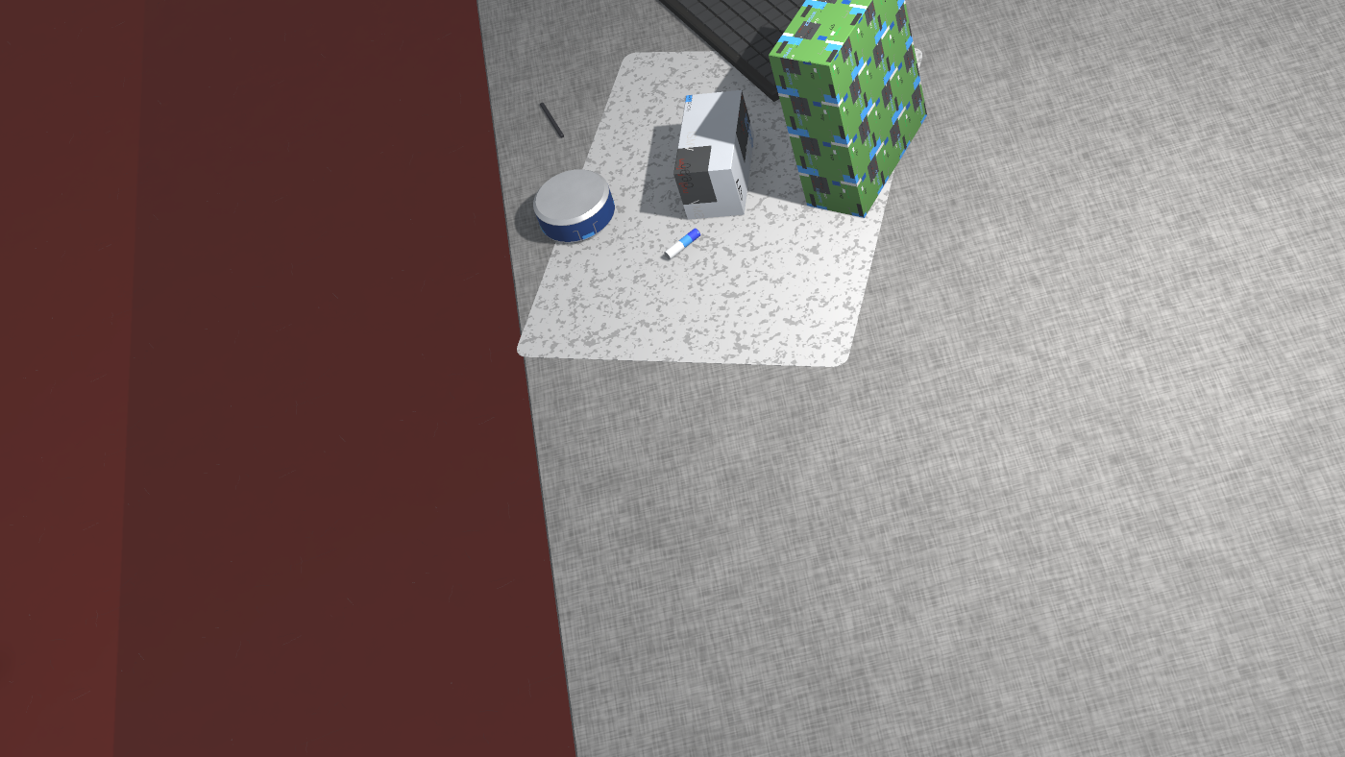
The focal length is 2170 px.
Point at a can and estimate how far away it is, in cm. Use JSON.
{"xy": [574, 206], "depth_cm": 234.3}
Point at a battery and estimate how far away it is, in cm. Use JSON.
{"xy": [682, 243], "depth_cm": 230.4}
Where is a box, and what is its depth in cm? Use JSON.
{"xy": [848, 98], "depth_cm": 218.0}
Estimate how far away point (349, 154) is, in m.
4.015
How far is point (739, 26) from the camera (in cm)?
250.7
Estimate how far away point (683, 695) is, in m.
1.939
